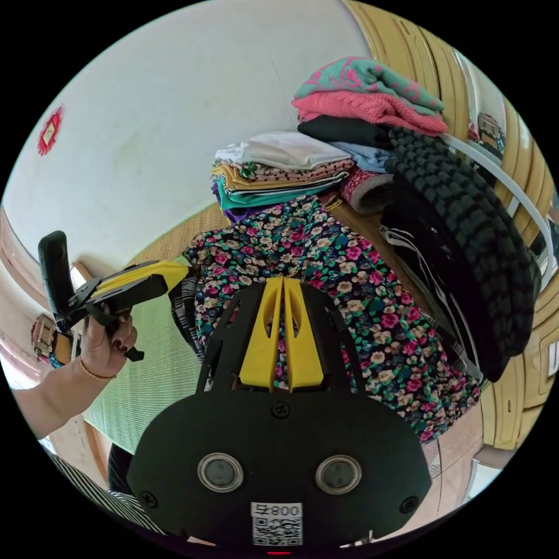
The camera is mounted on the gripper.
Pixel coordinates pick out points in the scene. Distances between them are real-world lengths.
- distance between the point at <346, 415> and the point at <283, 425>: 2.1 cm
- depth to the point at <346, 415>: 4.2 cm
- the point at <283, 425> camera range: 4.0 cm
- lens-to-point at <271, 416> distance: 4.3 cm
